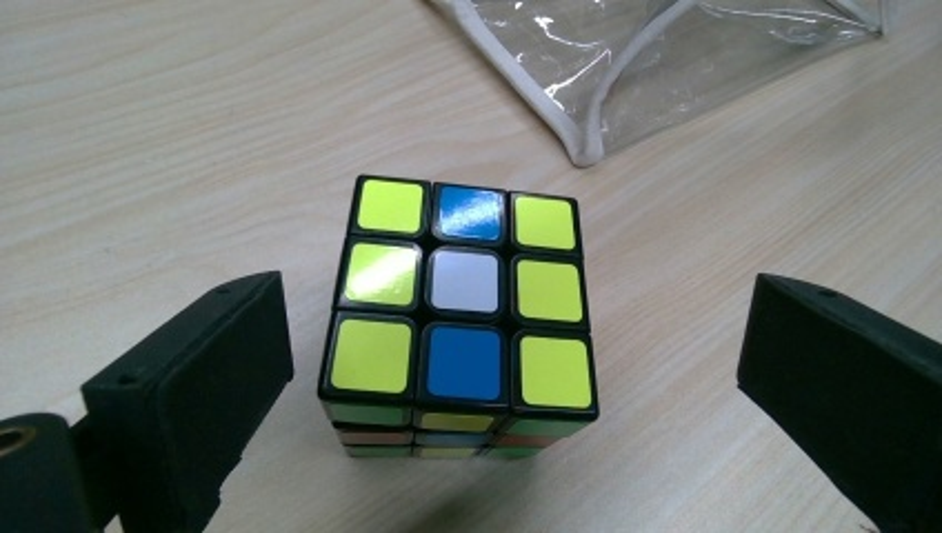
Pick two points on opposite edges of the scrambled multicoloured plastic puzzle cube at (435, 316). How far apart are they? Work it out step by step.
True span ≈ 5.4 cm
Endpoints: (334, 316), (587, 316)
Span in the image = 587 - 334 = 253 px
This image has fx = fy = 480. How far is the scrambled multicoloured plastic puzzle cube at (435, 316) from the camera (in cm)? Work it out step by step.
Depth = focal length × true span / span in the image = 480 × 5.4 / 253 = 10.2 cm
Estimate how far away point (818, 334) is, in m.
0.07
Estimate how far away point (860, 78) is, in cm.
27.1
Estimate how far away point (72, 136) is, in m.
0.18
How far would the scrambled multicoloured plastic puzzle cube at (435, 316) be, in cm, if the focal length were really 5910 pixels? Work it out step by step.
Depth = focal length × true span / span in the image = 5910 × 5.4 / 253 = 126.1 cm
